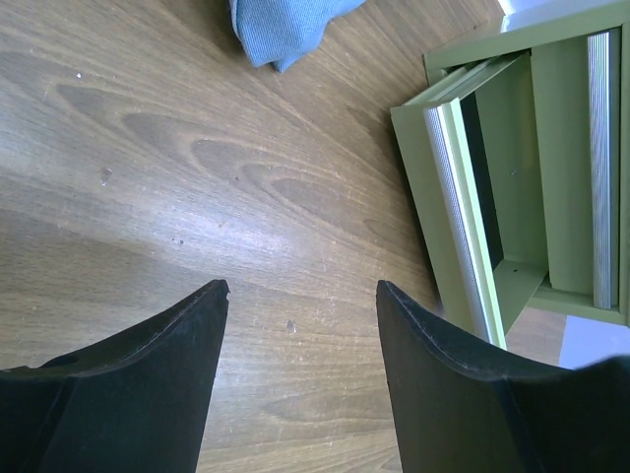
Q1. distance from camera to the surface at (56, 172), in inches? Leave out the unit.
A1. 6.6

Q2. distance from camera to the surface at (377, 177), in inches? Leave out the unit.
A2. 12.5

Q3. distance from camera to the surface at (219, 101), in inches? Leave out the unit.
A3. 8.5

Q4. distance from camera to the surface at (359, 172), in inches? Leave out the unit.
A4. 11.8

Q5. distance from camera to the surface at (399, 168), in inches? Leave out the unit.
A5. 13.2

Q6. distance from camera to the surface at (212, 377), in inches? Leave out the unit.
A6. 5.1

